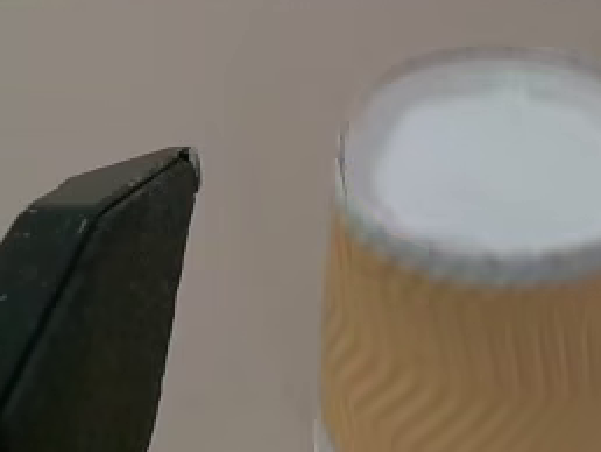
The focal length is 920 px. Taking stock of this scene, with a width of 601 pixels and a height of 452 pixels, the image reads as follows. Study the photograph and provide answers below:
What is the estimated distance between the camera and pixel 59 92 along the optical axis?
0.302 metres

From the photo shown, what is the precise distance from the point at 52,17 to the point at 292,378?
0.182 meters

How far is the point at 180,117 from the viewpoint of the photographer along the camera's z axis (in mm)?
286

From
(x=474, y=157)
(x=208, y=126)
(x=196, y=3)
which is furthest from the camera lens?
(x=196, y=3)

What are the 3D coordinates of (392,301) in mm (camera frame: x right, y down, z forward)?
(14, 12, 146)

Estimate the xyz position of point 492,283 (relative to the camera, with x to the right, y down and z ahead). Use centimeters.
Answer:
(2.8, 0.8, 13.6)

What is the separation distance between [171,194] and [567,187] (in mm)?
67

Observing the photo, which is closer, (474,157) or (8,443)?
(8,443)

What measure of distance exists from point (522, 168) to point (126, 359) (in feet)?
0.255

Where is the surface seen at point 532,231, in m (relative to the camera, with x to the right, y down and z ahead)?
(0.034, 0.001, 0.134)

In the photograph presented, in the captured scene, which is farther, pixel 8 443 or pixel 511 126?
pixel 511 126

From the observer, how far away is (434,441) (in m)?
0.162

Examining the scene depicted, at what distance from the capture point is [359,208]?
0.141 m

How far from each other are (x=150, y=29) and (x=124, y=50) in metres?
0.014

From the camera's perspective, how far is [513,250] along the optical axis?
133mm

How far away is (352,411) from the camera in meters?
0.169

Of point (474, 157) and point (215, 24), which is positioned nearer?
point (474, 157)

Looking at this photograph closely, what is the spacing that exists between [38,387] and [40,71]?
25.9 centimetres

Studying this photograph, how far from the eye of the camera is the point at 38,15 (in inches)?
13.21

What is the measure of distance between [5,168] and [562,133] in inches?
7.24

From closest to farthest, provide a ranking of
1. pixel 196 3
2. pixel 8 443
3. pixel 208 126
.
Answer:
pixel 8 443 → pixel 208 126 → pixel 196 3

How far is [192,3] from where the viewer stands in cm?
33.1

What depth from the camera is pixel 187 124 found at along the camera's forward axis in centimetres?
28.3
